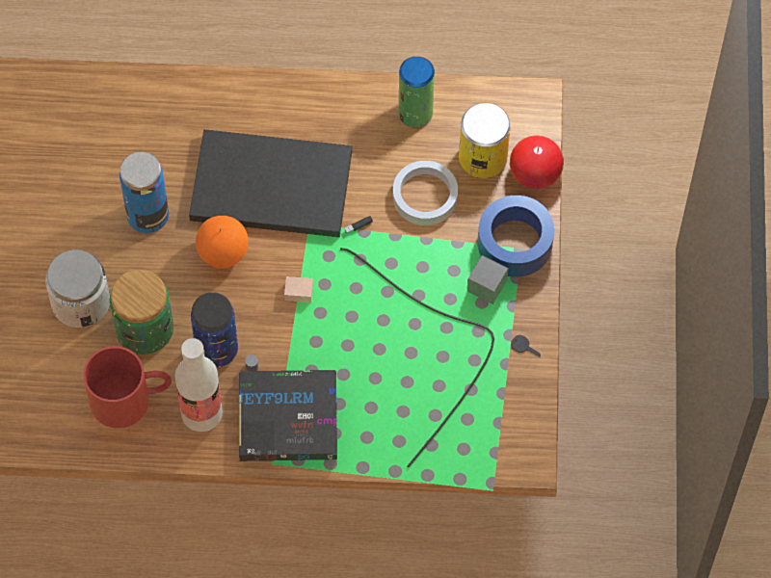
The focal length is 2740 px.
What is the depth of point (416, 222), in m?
4.108
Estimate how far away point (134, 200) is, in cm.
400.8
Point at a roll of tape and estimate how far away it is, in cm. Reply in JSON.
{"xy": [431, 170], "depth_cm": 413.9}
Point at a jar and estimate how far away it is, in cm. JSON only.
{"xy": [141, 312], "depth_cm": 391.7}
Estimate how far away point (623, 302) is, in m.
4.727
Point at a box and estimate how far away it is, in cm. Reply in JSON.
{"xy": [287, 415], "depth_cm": 395.6}
